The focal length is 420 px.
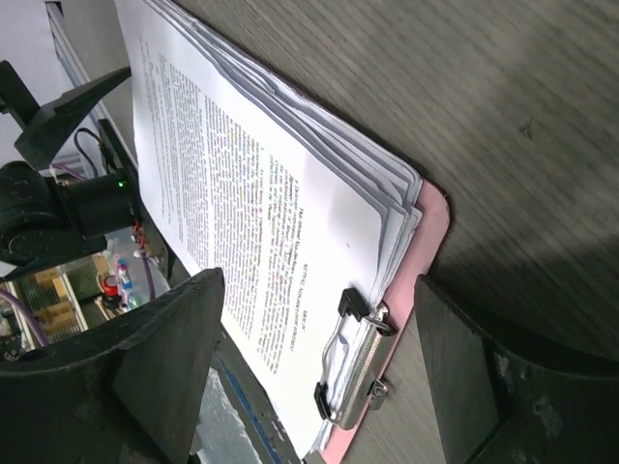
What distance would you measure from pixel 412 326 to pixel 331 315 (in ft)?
0.179

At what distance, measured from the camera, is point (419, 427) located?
181 millimetres

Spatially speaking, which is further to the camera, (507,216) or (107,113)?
(107,113)

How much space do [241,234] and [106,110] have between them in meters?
0.309

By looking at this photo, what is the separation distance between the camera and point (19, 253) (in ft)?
1.287

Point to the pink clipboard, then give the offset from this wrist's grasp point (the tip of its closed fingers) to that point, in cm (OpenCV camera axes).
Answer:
(426,242), offset (3.7, -1.4, -0.8)

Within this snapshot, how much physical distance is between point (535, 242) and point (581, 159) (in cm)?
2.5

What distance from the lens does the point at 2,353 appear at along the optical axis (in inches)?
128.35

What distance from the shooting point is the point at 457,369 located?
0.328 feet

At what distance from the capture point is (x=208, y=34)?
0.220m

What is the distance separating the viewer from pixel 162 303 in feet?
0.361

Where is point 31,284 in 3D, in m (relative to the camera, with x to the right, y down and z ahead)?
(-2.294, 0.436, 3.513)

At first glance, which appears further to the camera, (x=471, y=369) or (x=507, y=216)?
(x=507, y=216)

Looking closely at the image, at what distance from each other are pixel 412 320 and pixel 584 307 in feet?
0.220

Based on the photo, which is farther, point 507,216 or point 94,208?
point 94,208

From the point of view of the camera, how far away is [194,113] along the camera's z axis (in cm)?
26.7

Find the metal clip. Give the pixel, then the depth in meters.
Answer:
(358, 358), 0.193 meters

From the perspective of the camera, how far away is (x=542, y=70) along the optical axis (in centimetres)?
9.4

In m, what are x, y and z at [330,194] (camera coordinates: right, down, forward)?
(0.009, -0.016, 0.177)
